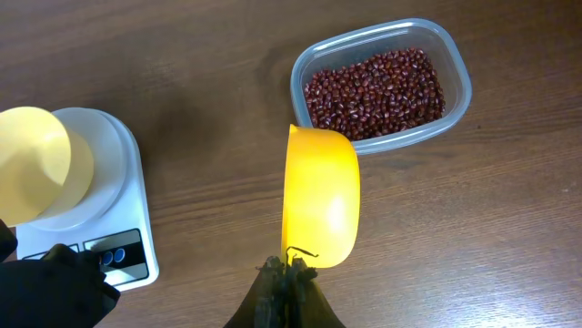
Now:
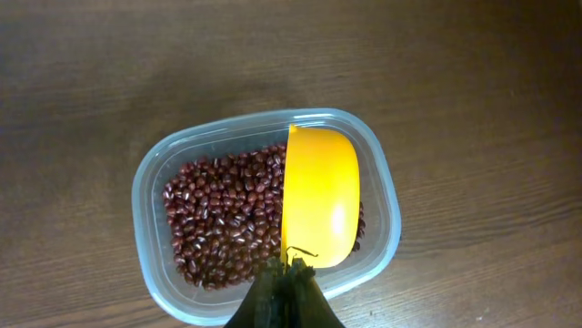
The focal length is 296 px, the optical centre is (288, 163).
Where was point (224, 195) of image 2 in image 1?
[341, 91]
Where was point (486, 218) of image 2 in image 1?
[568, 108]
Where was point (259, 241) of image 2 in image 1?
[367, 115]
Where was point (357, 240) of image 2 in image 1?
[440, 115]
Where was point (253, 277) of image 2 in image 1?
[365, 138]
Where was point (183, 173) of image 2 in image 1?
[314, 78]
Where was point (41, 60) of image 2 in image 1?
[217, 33]
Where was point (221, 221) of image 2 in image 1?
[341, 105]
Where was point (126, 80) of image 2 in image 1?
[266, 37]
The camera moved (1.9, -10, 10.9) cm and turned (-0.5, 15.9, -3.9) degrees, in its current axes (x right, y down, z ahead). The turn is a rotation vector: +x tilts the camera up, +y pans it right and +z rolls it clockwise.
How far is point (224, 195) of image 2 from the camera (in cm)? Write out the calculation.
Match in image 1: (341, 91)
Lens distortion: small
Corrected for the turn = (341, 91) rotated by (0.5, -15.9, 3.9) degrees = (263, 90)
Disparity in y = 90 - 195 = -105 px
Pixels from centre = 90 - 163 = -73 px
Depth = (focal length × move down - pixels from centre × move ahead) / disparity = (296 × (-10) - (-73) × 10.9) / (-105) = (-2960 - (-795.7)) / (-105) = -2164.3 / (-105) = 20.6 cm
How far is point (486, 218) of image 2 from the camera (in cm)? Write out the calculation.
Match in image 1: (568, 108)
Lens distortion: small
Corrected for the turn = (568, 108) rotated by (0.5, -15.9, 3.9) degrees = (445, 129)
Disparity in y = 129 - 218 = -89 px
Pixels from centre = 129 - 163 = -34 px
Depth = (focal length × move down - pixels from centre × move ahead) / disparity = (296 × (-10) - (-34) × 10.9) / (-89) = (-2960 - (-370.6)) / (-89) = -2589.4 / (-89) = 29.1 cm
